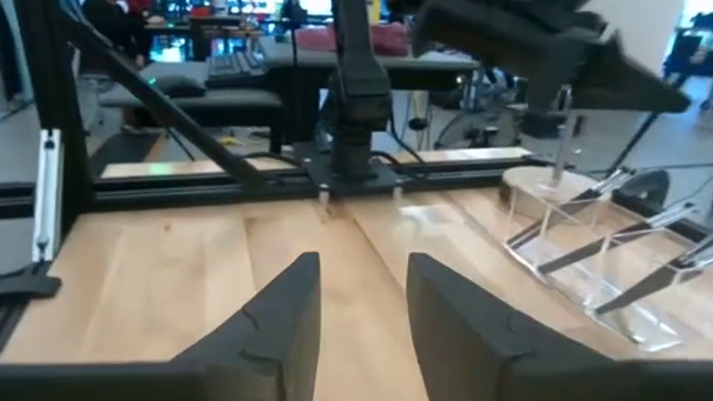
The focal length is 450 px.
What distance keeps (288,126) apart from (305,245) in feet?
1.70

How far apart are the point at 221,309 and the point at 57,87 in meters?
0.31

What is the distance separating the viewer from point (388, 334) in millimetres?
375

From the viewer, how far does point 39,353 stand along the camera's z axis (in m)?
0.32

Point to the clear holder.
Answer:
(585, 243)

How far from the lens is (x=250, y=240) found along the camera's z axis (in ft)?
1.64

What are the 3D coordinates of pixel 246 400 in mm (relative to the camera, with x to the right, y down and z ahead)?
(-9, 17, 37)

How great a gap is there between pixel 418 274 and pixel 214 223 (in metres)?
0.47

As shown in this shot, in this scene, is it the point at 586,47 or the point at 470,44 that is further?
the point at 470,44

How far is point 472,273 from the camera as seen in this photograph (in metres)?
0.47

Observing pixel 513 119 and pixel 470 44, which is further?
pixel 513 119

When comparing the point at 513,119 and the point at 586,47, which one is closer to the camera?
the point at 586,47

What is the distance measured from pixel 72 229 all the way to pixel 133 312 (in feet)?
0.63

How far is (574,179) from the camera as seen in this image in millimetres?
653

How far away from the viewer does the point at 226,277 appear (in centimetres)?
43.0

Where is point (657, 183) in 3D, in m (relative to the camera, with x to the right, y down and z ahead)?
(0.432, -0.024, 0.671)

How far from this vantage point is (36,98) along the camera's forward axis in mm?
462

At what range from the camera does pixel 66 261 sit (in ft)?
1.42
